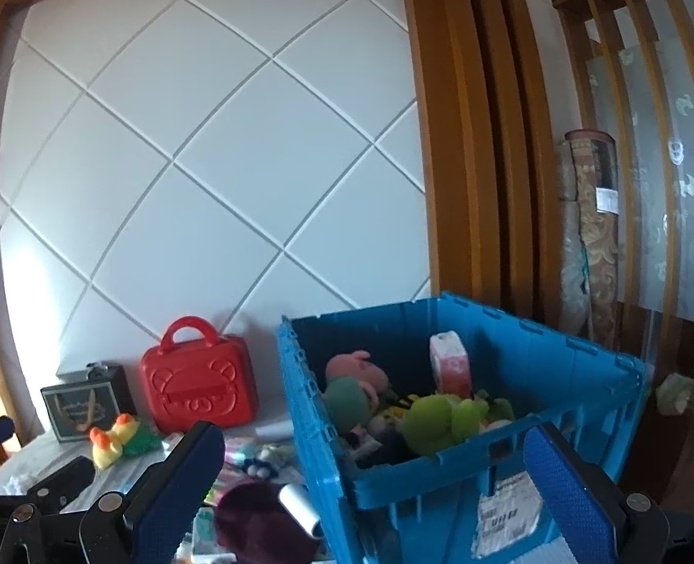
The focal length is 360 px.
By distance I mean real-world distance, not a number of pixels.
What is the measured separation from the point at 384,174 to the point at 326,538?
96.5 cm

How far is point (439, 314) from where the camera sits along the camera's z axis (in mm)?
862

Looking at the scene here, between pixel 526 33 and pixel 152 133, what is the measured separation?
1.278 m

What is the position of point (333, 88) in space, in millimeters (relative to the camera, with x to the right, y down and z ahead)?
(-49, -586, 997)

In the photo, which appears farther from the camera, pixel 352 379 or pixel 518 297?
pixel 518 297

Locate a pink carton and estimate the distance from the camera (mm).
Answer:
(450, 366), 563 mm

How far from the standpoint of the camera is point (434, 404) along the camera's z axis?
1.501ft

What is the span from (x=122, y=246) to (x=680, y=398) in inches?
78.29

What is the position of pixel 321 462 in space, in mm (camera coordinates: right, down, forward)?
(-23, 149, 276)

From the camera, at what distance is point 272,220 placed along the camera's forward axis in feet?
3.302

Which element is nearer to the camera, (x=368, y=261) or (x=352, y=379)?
(x=352, y=379)

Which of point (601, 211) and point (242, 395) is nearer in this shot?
point (242, 395)

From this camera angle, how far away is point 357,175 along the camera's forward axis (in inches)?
41.58

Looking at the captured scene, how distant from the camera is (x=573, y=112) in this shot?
128.2 centimetres

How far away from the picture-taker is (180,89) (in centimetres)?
87.4

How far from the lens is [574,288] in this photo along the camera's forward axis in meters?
1.130

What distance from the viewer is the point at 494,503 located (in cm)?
29.0

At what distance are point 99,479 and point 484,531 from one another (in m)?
0.834
